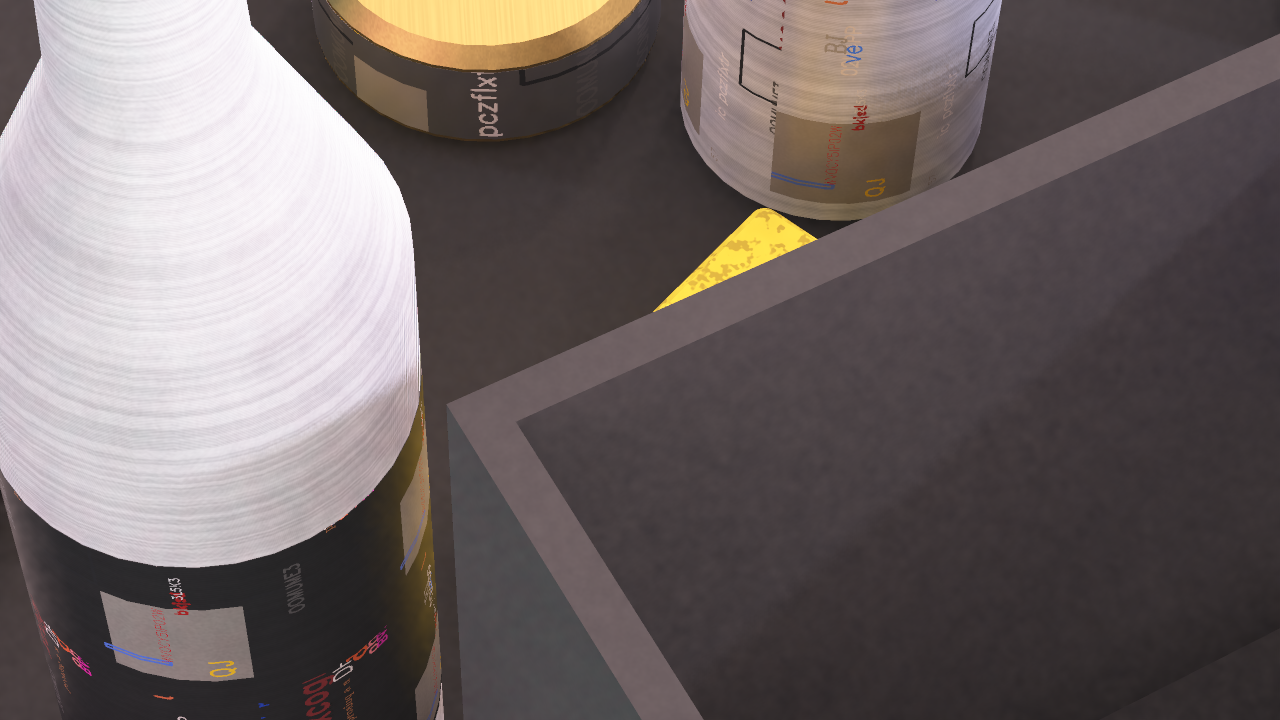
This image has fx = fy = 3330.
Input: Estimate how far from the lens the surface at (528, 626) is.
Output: 50.2cm
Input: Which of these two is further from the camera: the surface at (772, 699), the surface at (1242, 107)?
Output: The surface at (772, 699)
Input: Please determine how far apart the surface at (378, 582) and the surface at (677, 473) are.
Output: 8.3cm
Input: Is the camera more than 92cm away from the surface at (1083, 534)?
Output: No
